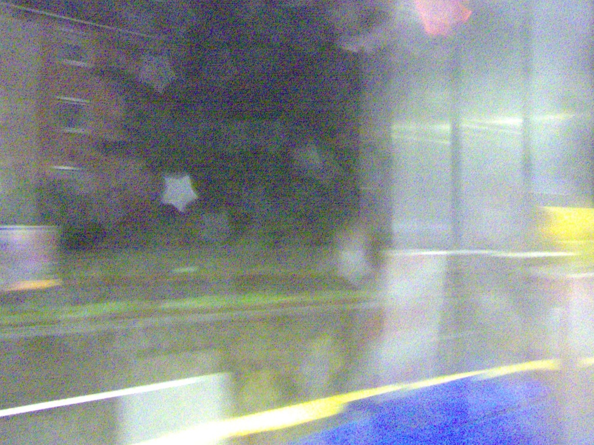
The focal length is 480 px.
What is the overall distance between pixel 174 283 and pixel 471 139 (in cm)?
808

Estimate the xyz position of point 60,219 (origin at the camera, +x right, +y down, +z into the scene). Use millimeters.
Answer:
(-7384, -80, 14486)

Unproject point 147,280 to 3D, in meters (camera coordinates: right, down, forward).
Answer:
(-3.12, 1.16, 9.85)

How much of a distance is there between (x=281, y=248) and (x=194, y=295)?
14.5 feet

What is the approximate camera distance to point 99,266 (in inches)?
406

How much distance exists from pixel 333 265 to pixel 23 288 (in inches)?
295

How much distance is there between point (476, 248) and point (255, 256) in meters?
9.14

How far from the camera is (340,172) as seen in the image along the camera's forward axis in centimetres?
1459

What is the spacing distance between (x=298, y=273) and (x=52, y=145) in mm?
13146

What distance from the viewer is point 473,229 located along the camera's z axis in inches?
119

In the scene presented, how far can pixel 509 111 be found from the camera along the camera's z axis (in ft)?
9.33

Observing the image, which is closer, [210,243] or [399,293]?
[399,293]

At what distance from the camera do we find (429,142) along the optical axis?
3.35 m

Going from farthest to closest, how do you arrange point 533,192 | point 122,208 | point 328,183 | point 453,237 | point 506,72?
point 122,208
point 328,183
point 453,237
point 506,72
point 533,192

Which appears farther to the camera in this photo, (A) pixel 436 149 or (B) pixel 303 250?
(B) pixel 303 250

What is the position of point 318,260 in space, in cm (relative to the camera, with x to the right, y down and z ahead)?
(54, 97, 1271)

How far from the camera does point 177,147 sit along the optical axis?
45.3 ft

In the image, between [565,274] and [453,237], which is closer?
[565,274]

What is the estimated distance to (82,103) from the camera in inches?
773

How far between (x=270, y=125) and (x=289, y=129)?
0.98 meters

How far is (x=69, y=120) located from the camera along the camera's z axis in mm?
23353

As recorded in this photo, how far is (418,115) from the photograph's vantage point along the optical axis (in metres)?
3.34

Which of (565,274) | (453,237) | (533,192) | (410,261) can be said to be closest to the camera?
(565,274)
